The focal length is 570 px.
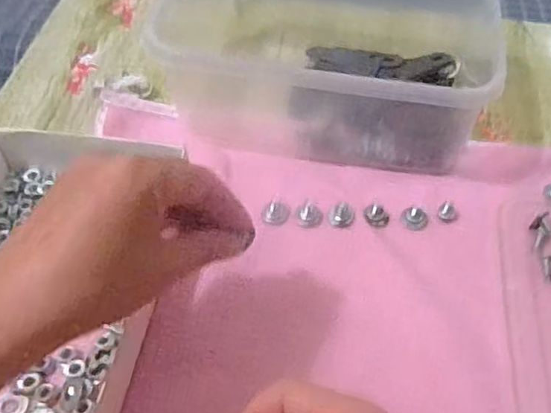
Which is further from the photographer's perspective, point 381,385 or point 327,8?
point 327,8

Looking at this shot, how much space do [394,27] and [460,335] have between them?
32.1 centimetres

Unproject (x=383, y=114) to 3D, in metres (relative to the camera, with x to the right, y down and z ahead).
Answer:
(0.084, -0.070, 0.433)

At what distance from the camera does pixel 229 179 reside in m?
0.412

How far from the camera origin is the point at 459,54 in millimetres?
492

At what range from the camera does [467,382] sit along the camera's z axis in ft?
1.024

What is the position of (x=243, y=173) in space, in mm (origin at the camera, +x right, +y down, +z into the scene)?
(-22, -24, 416)

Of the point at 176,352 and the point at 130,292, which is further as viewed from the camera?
the point at 176,352

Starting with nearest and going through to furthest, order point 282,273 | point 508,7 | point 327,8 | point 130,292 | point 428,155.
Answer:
point 130,292
point 282,273
point 428,155
point 327,8
point 508,7

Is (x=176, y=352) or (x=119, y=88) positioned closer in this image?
(x=176, y=352)

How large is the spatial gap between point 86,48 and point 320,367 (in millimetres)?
354

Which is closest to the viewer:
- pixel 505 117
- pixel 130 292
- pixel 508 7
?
pixel 130 292

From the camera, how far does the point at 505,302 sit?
13.37 inches

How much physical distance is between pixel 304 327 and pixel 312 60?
25.2 centimetres

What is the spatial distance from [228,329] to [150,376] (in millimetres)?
51

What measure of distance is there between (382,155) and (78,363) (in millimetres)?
244

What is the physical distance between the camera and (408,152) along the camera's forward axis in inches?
16.49

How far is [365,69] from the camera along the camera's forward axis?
47.9cm

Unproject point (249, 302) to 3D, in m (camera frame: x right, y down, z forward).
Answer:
(-0.016, 0.060, 0.358)

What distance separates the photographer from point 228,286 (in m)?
0.362

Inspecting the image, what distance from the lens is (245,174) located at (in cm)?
41.5

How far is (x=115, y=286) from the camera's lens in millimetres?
248

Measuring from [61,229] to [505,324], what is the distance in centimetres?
25.0
